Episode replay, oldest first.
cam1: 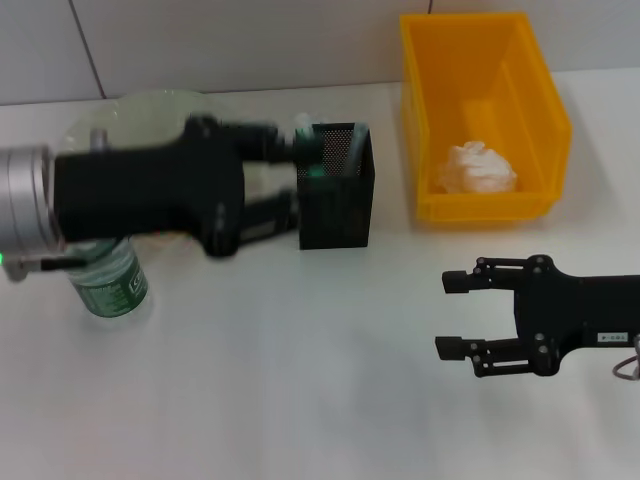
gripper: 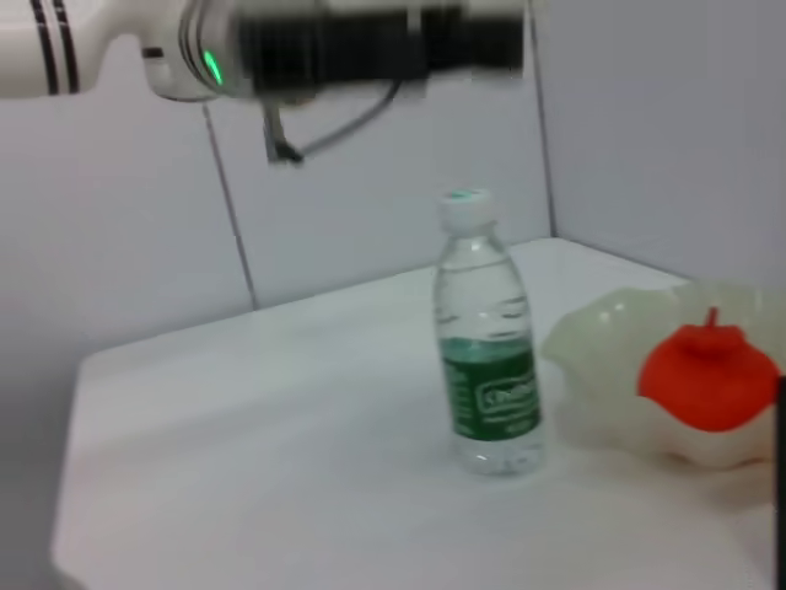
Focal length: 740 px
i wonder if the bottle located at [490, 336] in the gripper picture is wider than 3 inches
no
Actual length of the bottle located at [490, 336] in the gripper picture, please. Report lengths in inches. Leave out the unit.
7.0
